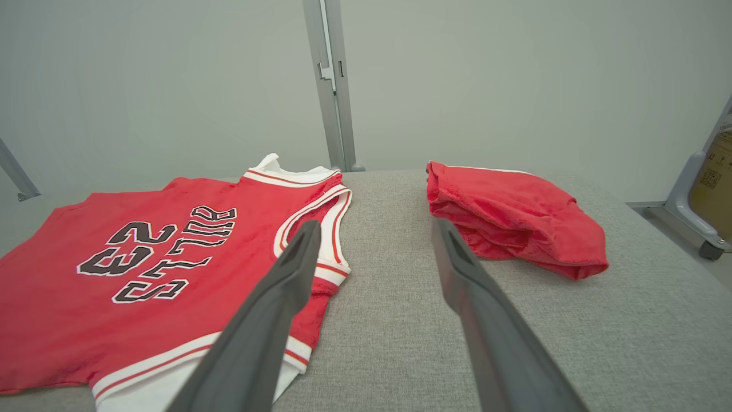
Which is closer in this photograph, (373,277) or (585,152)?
(373,277)

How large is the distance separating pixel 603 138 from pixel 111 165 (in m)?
1.285

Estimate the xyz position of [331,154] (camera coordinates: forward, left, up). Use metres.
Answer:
(0.758, 0.091, 0.131)

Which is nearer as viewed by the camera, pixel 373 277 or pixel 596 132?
pixel 373 277

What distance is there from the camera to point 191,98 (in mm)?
665

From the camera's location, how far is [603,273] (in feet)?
0.776

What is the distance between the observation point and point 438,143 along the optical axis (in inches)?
29.06

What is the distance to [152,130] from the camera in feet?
2.298

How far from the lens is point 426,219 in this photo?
1.062ft

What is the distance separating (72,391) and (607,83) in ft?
3.123

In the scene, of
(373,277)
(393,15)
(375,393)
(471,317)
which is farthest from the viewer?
(393,15)

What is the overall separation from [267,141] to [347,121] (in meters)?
0.216

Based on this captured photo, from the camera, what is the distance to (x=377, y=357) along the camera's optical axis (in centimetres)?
19.5

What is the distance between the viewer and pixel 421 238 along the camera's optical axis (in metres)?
0.294

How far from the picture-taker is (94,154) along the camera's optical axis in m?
0.721

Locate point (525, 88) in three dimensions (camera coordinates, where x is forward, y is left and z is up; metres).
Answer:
(0.639, -0.367, 0.263)

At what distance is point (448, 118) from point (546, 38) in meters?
0.253
